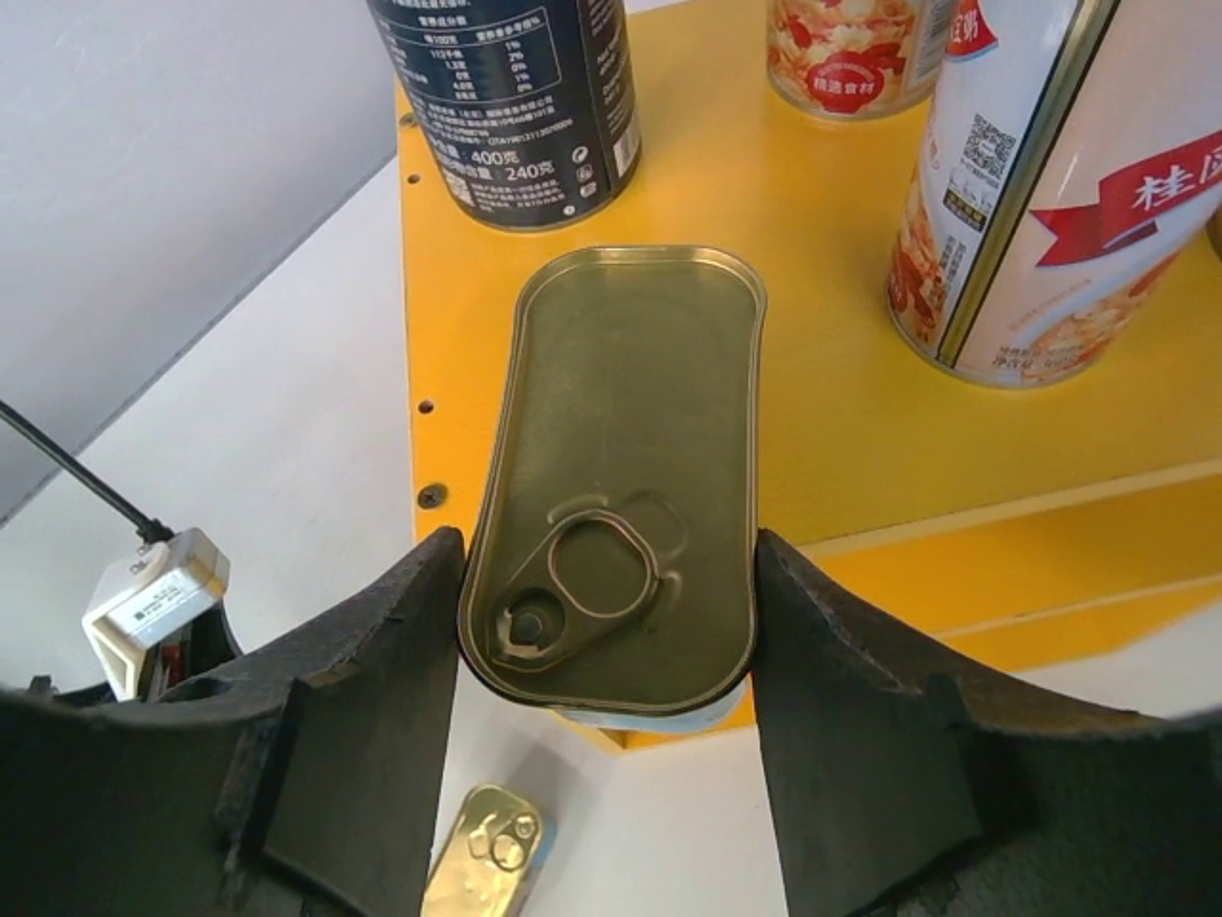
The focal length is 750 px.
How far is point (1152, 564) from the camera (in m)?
0.33
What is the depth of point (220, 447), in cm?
66.6
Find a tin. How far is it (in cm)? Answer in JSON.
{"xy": [608, 602], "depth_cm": 13.2}
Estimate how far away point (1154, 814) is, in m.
0.04
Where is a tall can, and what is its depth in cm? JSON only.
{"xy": [520, 85], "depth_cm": 20.6}
